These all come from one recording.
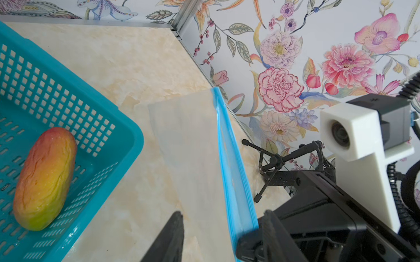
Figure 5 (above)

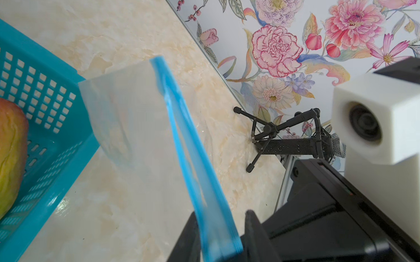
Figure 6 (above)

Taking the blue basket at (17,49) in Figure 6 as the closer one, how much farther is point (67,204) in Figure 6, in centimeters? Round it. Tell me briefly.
Close to 7 centimetres.
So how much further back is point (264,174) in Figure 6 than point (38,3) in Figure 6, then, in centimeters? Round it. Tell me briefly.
by 22 centimetres
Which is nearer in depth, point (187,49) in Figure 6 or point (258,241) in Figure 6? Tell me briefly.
Point (258,241) in Figure 6, it seems.
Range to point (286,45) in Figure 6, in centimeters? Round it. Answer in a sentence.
That's 51 centimetres.
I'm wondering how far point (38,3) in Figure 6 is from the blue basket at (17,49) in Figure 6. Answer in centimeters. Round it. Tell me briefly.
Close to 20 centimetres.
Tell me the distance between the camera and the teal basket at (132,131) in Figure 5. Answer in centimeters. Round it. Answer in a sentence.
It's roughly 28 centimetres from the lens.
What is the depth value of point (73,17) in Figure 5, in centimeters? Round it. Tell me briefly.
Estimated at 46 centimetres.
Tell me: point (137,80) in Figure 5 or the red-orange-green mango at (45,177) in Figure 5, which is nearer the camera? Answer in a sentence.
The red-orange-green mango at (45,177) in Figure 5 is closest.
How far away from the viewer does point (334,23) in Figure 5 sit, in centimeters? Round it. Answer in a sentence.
It's about 46 centimetres away.
